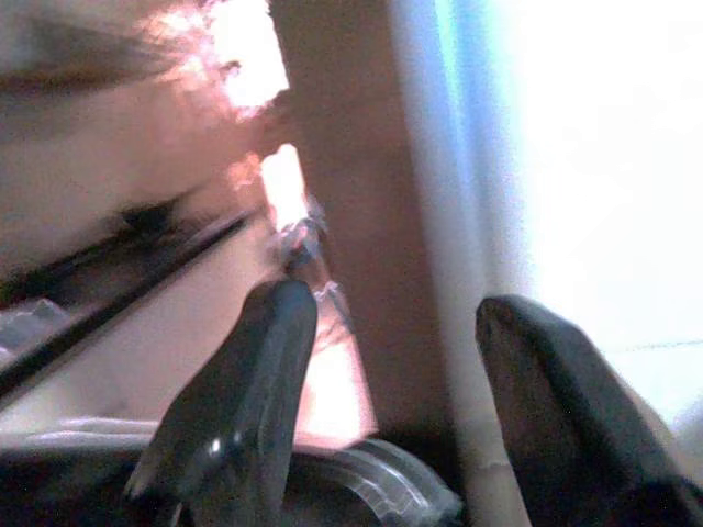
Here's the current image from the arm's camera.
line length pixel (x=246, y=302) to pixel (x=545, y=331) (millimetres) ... 55
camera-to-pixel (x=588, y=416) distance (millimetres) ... 62
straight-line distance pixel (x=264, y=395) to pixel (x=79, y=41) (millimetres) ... 1181
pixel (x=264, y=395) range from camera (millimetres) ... 65
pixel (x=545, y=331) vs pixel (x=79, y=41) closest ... pixel (x=545, y=331)
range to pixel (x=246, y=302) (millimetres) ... 86
